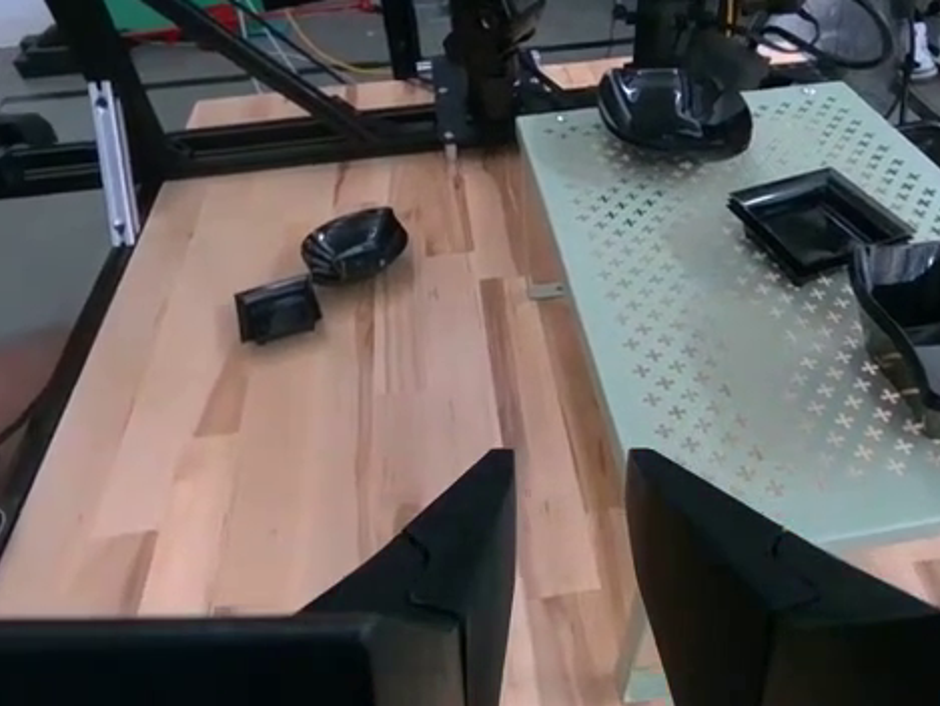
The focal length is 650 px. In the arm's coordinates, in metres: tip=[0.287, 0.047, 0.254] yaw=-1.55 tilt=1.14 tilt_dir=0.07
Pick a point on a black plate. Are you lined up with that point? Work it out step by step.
Black plate: pixel (810, 217)
Going straight down, the gripper lands: below the picture
Offset right in the picture ≈ 0.125 m
Offset up in the picture ≈ 0.212 m
Picture right, in the arm's axes = (cos(yaw), sin(yaw)) = (cos(-1.55), sin(-1.55)) = (0.021, -1.000)
Picture up, in the arm's axes = (-sin(yaw), cos(yaw)) = (1.000, 0.021)
Move = offset right × picture right + offset up × picture up = 0.125 × (0.021, -1.000) + 0.212 × (1.000, 0.021) = (0.215, -0.121) m
New position = tip + move = (0.287, 0.047) + (0.215, -0.121) = (0.502, -0.074) m
Length of the move = √(0.215² + (-0.121)²) = 0.247 m
Lined up (within 0.02 m)? 0.247 ≥ 0.02, so no
